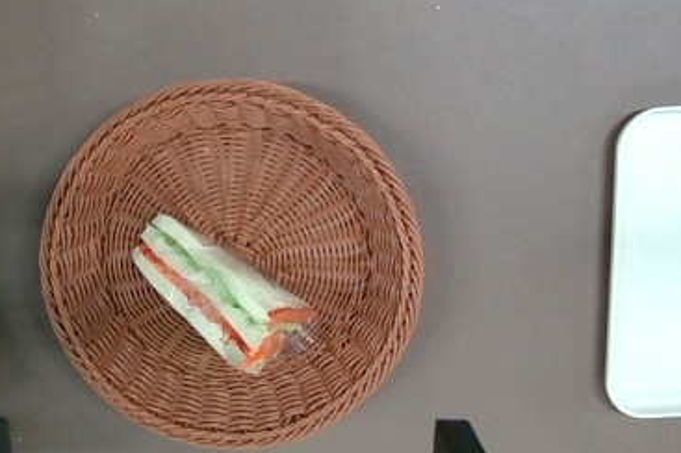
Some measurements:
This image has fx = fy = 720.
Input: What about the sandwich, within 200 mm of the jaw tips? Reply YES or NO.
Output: NO
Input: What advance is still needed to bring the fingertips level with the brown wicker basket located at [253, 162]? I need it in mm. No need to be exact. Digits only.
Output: 415
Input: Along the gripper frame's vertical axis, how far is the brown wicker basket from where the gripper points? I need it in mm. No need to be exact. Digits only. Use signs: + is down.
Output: -13
